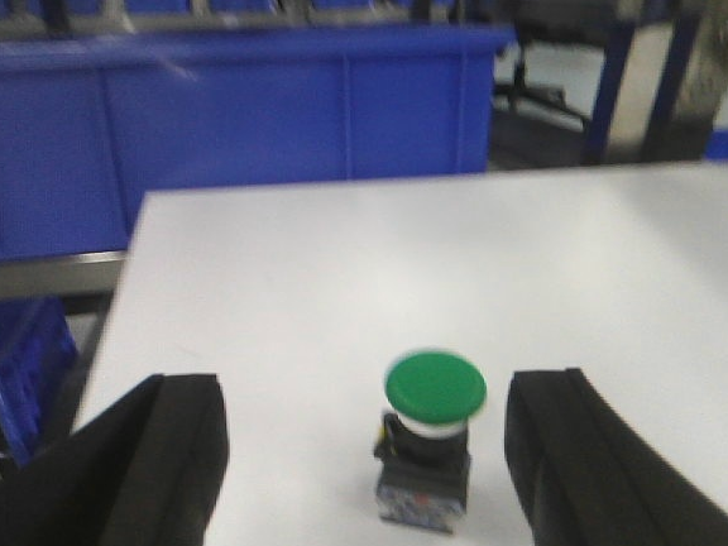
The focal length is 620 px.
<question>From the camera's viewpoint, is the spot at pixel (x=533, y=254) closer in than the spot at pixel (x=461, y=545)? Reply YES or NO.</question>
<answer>NO</answer>
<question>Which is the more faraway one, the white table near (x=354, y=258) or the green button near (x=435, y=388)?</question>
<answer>the white table</answer>
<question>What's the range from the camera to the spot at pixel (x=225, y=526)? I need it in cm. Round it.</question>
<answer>approx. 26 centimeters</answer>
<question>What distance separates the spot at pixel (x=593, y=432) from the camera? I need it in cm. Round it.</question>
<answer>approx. 9 centimeters</answer>
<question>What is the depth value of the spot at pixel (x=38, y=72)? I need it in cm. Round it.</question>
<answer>approx. 45 centimeters</answer>
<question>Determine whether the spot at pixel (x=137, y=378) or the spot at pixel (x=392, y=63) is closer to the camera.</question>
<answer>the spot at pixel (x=137, y=378)</answer>
